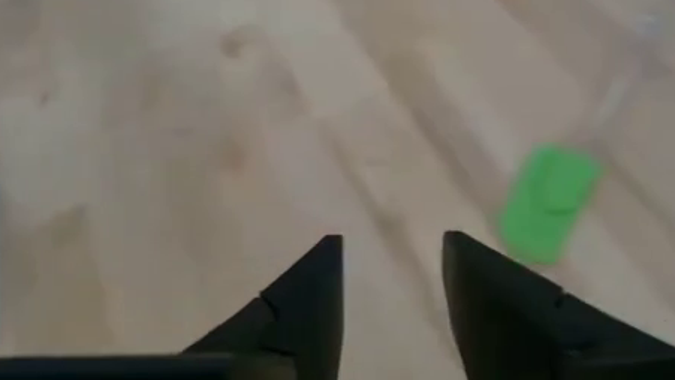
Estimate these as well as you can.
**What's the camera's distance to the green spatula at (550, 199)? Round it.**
23 centimeters.

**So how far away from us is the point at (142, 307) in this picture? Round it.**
24 centimeters.

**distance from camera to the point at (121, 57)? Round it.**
33 centimeters.

